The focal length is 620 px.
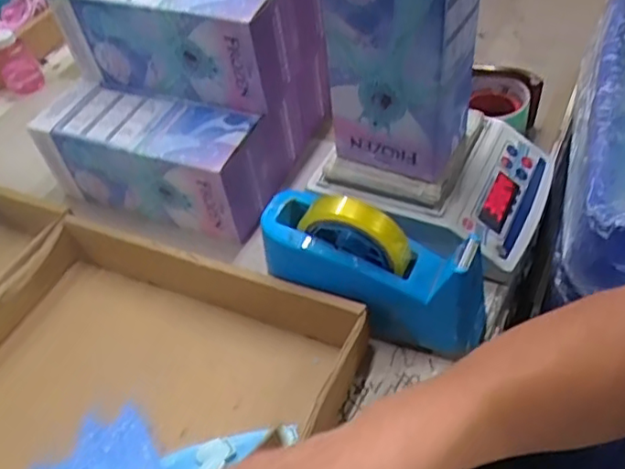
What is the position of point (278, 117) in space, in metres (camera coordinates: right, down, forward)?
(-0.038, -0.130, 0.687)

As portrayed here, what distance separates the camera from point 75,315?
594mm

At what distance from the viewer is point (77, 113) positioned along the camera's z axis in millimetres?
691

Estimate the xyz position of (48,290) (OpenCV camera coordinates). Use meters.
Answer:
(-0.262, 0.056, 0.614)

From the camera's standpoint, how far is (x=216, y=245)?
0.698 meters

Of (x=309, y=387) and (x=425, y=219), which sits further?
(x=425, y=219)

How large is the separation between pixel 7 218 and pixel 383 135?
0.452m

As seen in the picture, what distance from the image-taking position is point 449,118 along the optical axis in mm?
577

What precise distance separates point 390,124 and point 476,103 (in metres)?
0.224

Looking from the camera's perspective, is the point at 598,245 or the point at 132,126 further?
the point at 132,126

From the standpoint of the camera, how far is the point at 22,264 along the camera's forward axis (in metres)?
0.626

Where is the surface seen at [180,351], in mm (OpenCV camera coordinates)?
(-122, 108, 575)

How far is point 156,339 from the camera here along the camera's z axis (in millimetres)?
584

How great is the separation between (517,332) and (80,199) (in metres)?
0.572

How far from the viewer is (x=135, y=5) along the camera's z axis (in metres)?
0.614

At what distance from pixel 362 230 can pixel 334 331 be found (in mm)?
101

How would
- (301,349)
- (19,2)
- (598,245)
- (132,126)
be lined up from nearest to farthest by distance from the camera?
(598,245) → (301,349) → (132,126) → (19,2)

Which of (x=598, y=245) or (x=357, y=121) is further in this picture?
(x=357, y=121)

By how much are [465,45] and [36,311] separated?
0.466 metres

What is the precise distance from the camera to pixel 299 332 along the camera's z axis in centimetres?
57.4

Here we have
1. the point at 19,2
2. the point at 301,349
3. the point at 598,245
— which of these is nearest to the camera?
the point at 598,245

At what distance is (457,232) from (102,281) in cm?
35.1

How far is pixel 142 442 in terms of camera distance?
51.1 centimetres
